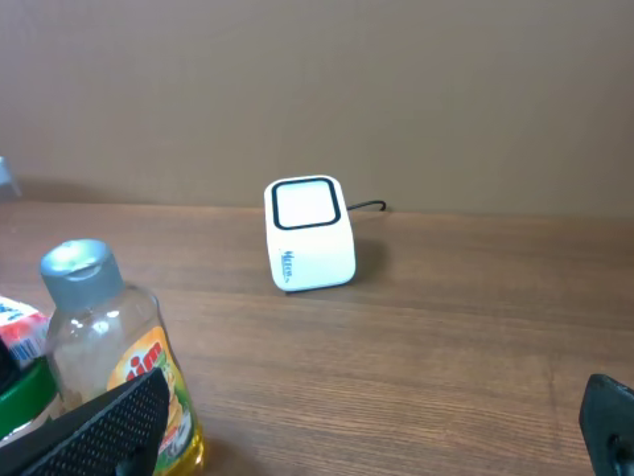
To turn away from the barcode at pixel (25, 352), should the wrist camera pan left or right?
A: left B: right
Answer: B
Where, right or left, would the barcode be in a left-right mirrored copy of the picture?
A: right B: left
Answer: A
